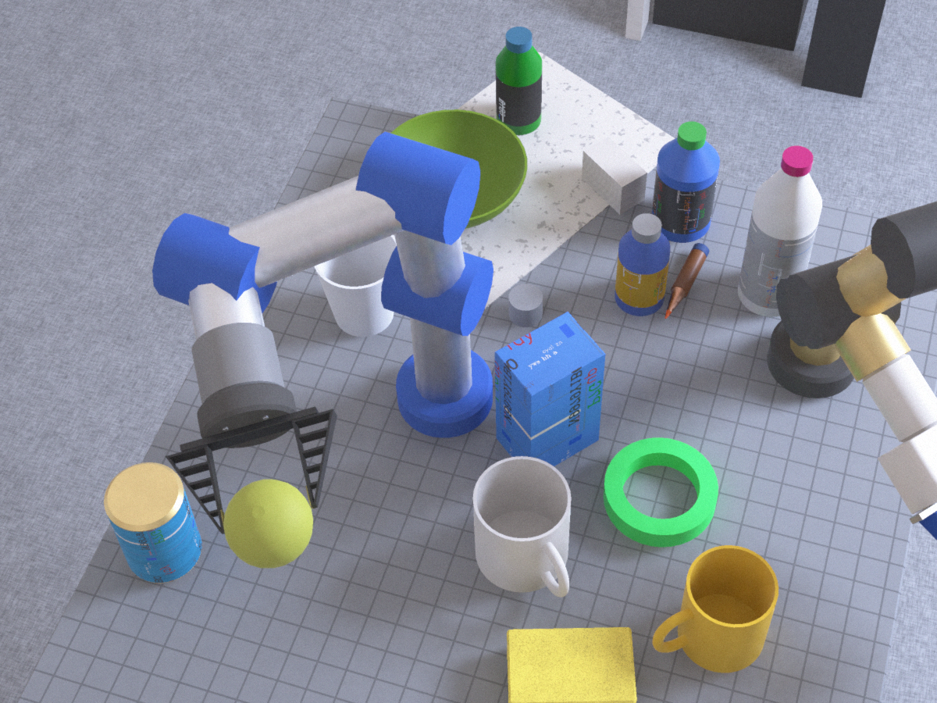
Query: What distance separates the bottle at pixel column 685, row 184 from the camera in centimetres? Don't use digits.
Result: One hundred sixty-five centimetres.
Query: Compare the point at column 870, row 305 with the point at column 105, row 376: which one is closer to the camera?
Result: The point at column 870, row 305.
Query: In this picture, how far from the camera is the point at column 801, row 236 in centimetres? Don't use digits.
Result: One hundred fifty-six centimetres.
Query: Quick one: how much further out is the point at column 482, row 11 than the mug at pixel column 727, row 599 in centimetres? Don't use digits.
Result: One hundred eighty-one centimetres.
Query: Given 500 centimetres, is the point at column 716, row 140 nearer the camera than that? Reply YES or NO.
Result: YES.
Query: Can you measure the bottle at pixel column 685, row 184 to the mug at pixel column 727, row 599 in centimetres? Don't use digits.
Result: Forty-six centimetres.
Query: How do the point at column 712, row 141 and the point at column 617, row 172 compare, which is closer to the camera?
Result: The point at column 617, row 172.
